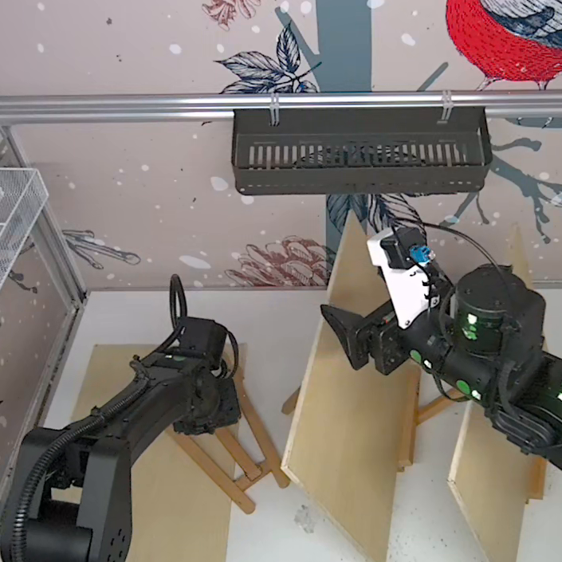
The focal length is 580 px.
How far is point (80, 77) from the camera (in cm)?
92.0
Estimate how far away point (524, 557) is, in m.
0.82
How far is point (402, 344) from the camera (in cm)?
57.6
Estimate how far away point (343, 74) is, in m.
0.94
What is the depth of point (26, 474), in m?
0.50
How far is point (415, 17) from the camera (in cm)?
87.7
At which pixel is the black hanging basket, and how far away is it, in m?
(271, 155), 0.949 m
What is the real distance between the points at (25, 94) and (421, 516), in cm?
93.1
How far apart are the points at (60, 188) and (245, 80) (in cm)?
40.9
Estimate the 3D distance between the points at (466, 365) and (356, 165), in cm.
63.7
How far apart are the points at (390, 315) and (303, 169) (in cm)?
58.3
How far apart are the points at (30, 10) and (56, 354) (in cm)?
62.8
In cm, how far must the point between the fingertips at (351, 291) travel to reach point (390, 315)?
10.1
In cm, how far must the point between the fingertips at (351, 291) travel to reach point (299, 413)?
15.1
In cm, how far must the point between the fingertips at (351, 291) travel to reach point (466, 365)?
17.8
